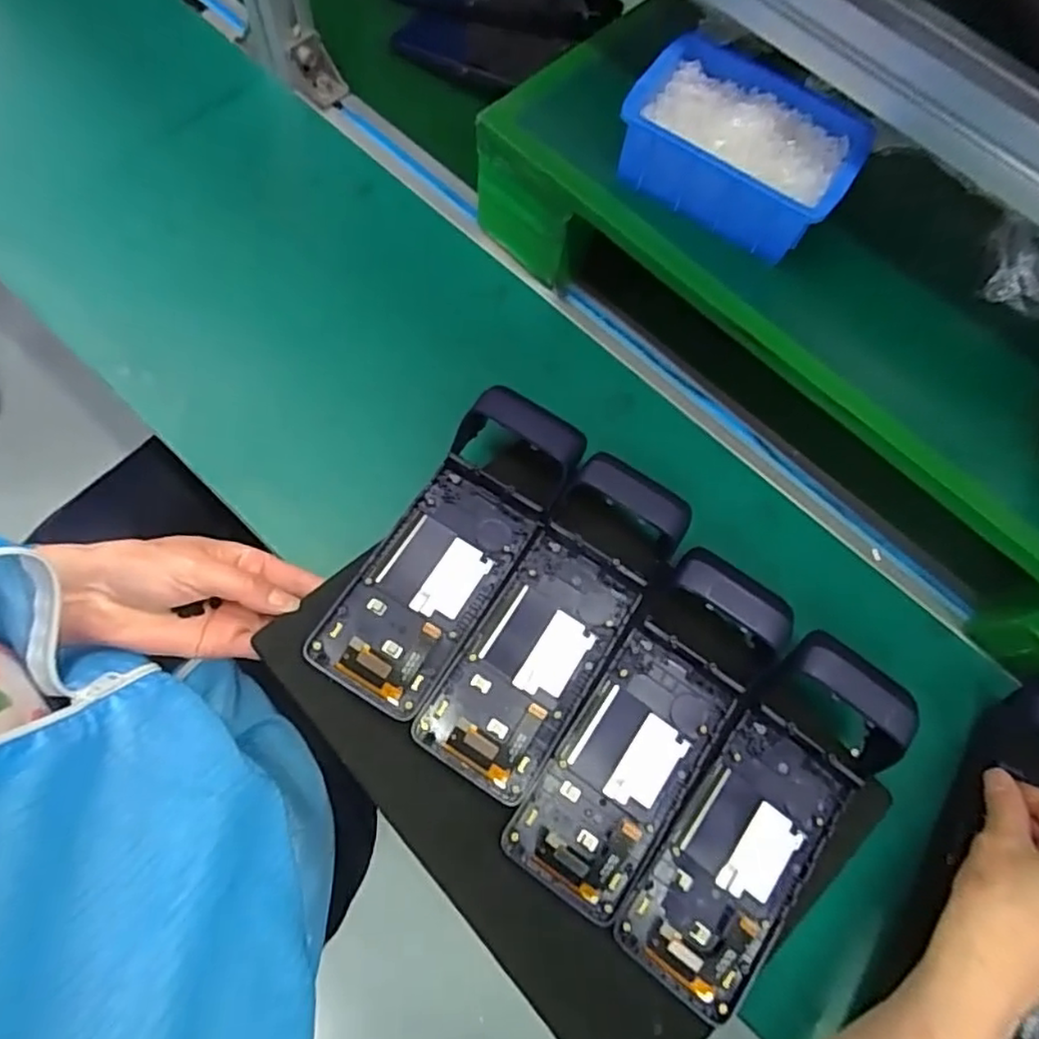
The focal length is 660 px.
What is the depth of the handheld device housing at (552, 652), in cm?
42.7
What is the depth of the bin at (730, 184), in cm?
43.6
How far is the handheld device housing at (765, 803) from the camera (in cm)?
39.2
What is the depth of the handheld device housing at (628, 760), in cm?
40.7
